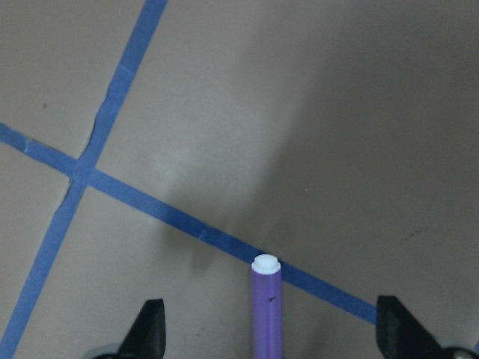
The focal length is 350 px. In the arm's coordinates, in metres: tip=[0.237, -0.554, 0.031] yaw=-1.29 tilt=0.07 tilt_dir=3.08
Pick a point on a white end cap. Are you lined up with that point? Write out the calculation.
White end cap: at (265, 265)
Spot straight below the gripper: (266, 284)
Gap right in the image ≈ 0.000 m
Gap up in the image ≈ 0.009 m
Image right, in the arm's axes = (cos(yaw), sin(yaw)) = (cos(-1.29), sin(-1.29)) = (0.277, -0.961)
Image up, in the arm's axes = (-sin(yaw), cos(yaw)) = (0.961, 0.277)
Move = gap right × image right + gap up × image up = 0.000 × (0.277, -0.961) + 0.009 × (0.961, 0.277) = (0.009, 0.002) m
Goal = tip + move = (0.237, -0.554) + (0.009, 0.002) = (0.246, -0.552) m
Distance to move = √(0.009² + 0.002²) = 0.009 m
Lined up (within 0.02 m)? 0.009 < 0.02, so yes
